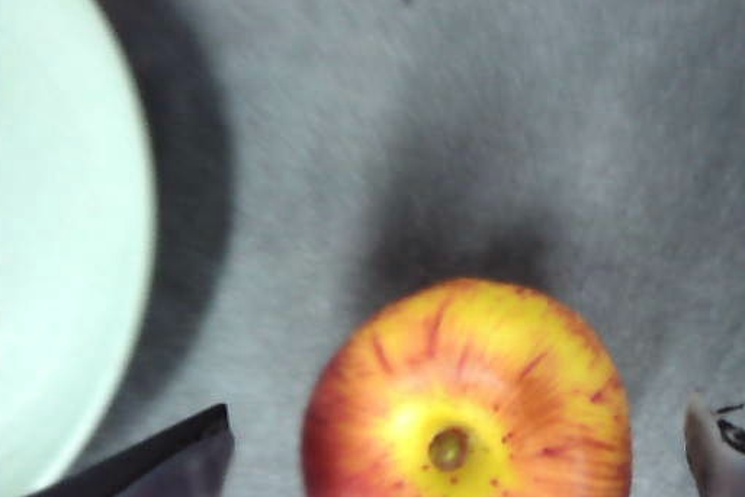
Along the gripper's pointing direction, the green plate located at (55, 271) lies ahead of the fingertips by 56mm.
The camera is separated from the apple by 124mm.
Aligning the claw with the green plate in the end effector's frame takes 112mm to the left and 14mm up.
